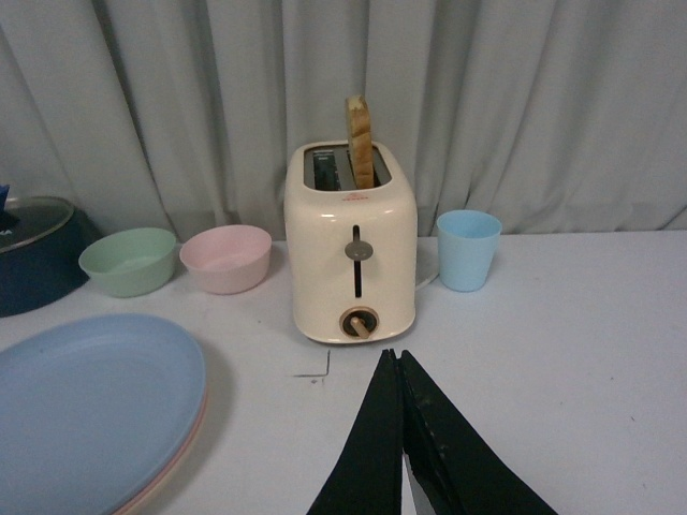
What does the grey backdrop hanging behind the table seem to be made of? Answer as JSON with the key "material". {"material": "fabric"}
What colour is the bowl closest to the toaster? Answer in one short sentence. The bowl is pink.
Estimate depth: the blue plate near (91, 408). 397 millimetres
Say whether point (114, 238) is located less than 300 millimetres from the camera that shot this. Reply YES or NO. NO
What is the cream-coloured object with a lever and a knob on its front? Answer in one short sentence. It is a toaster.
